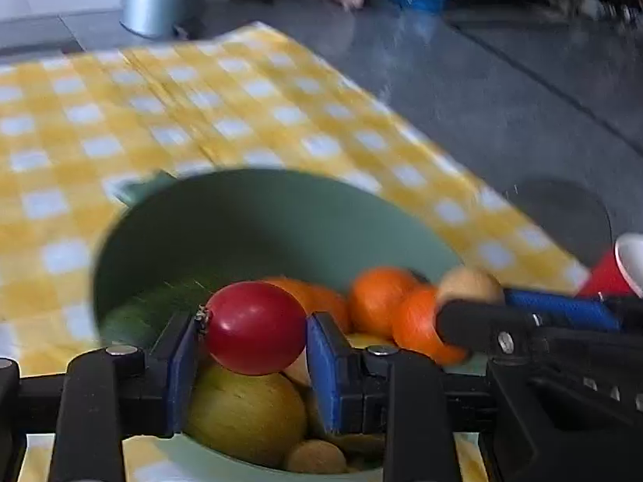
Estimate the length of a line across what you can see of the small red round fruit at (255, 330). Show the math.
True size ≈ 2.5 cm
Endpoints: (255, 282), (255, 374)
Size in pixels = 374 - 282 = 92 px
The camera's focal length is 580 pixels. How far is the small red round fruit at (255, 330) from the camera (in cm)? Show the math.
Depth = focal length · true size / size in pixels = 580 · 2.5 / 92 = 15.8 cm
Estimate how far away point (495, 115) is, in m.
1.689
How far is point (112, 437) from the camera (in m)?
0.074
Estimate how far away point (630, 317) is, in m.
0.169
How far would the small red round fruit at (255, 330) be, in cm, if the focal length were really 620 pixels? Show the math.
Depth = focal length · true size / size in pixels = 620 · 2.5 / 92 = 16.8 cm
